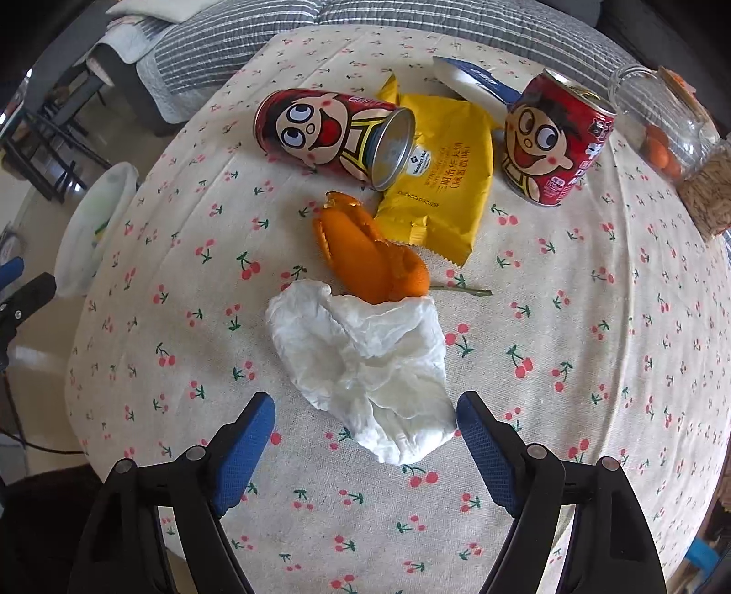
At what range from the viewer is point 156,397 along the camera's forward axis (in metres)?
0.133

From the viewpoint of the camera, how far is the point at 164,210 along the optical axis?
16.6cm

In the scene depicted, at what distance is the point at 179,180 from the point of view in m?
0.173

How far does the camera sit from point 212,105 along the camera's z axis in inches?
7.89

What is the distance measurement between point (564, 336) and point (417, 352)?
95 millimetres

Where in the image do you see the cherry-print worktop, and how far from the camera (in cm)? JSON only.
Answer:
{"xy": [594, 365], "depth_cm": 12.3}

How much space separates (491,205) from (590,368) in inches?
4.50

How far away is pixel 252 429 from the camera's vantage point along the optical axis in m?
0.088

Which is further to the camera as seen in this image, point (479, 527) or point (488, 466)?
point (479, 527)

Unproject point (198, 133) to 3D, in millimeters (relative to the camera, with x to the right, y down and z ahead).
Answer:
(-162, -181, 190)

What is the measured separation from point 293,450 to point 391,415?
57 millimetres

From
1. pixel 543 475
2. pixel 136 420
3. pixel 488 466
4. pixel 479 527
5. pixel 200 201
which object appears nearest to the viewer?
pixel 543 475

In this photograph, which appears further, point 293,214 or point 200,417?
point 293,214

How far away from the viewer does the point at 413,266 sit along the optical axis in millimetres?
121

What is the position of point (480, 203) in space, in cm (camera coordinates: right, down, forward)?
(5.8, -6.1, 12.8)

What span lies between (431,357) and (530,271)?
0.086 m

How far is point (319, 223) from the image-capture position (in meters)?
0.132

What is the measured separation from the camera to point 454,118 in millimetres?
140
